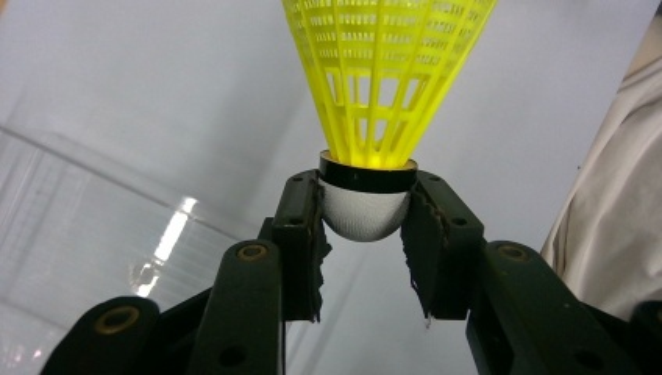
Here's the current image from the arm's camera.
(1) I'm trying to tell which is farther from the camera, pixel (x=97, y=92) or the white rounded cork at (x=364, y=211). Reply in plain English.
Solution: Depth comparison of pixel (x=97, y=92) and the white rounded cork at (x=364, y=211): the farther is pixel (x=97, y=92).
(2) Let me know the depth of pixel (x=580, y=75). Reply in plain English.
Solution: The camera's distance to pixel (x=580, y=75) comes out to 281 mm.
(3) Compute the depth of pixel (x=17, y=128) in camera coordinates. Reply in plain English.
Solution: The camera's distance to pixel (x=17, y=128) comes out to 283 mm.
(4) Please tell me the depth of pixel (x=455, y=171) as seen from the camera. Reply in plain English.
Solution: Judging by eye, pixel (x=455, y=171) is 282 mm from the camera.
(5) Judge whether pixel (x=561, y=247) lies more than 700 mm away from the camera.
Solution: no
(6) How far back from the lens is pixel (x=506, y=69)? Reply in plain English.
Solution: The depth of pixel (x=506, y=69) is 281 mm.
